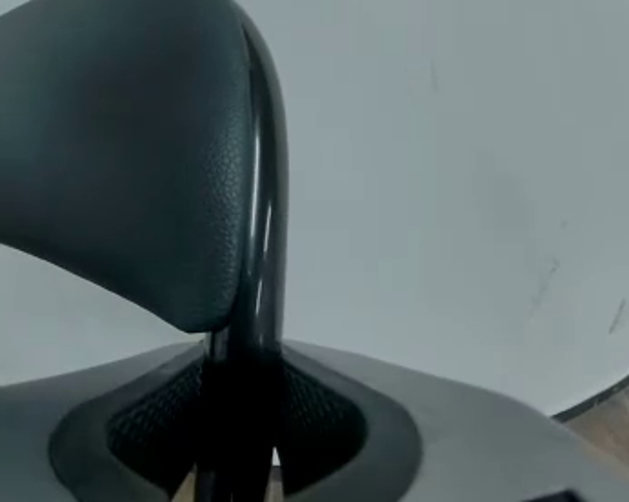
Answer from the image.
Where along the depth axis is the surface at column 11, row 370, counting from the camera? Around 252 mm.
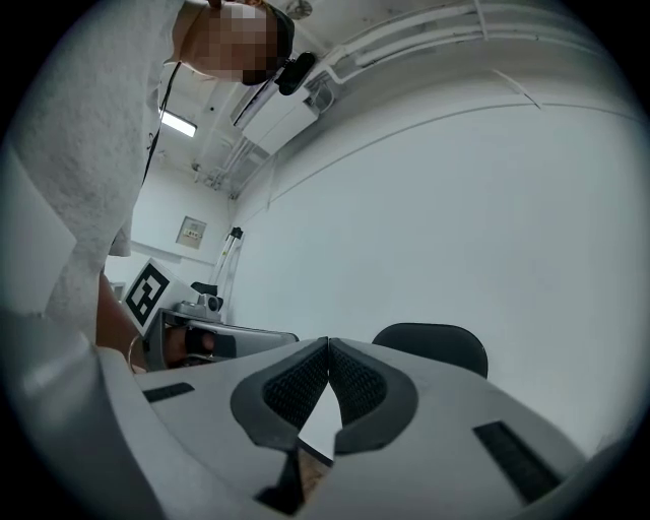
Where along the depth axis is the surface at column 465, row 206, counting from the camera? Around 468 mm.
